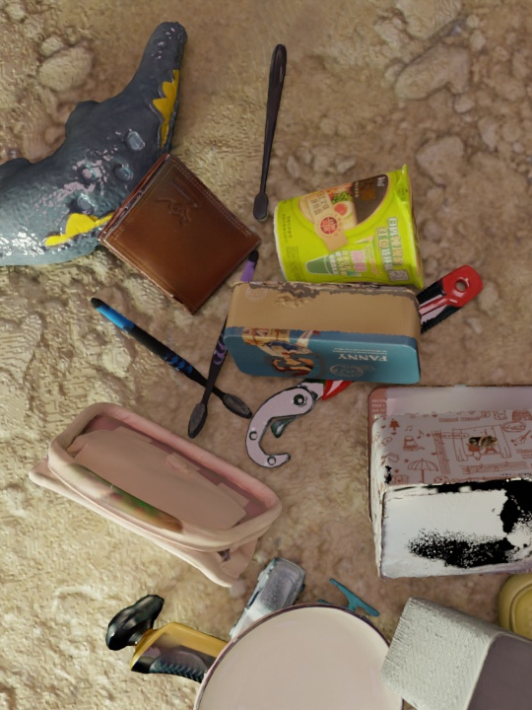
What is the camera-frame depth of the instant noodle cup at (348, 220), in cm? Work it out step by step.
Edges: (273, 230), (416, 230)
Real span parallel to the image plane ≈ 12.9 cm
Apparent span = 416 - 273 = 143 px
Focal length ≈ 900 px
Depth = focal length · real span / apparent span = 900 · 12.9 / 143 = 81.2 cm
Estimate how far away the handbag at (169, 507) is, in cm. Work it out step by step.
Edges: (59, 433), (259, 543)
Real span parallel to the image plane ≈ 18.1 cm
Apparent span = √((259 - 59)² + (543 - 433)²) = 228 px
Depth = focal length · real span / apparent span = 900 · 18.1 / 228 = 71.4 cm
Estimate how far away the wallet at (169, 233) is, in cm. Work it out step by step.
Edges: (131, 192), (225, 280)
Real span parallel to the image plane ≈ 11.6 cm
Apparent span = √((225 - 131)² + (280 - 192)²) = 129 px
Depth = focal length · real span / apparent span = 900 · 11.6 / 129 = 80.9 cm
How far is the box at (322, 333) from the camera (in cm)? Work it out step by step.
Edges: (225, 325), (419, 337)
Real span parallel to the image plane ≈ 17.2 cm
Apparent span = √((419 - 225)² + (337 - 325)²) = 194 px
Depth = focal length · real span / apparent span = 900 · 17.2 / 194 = 79.8 cm
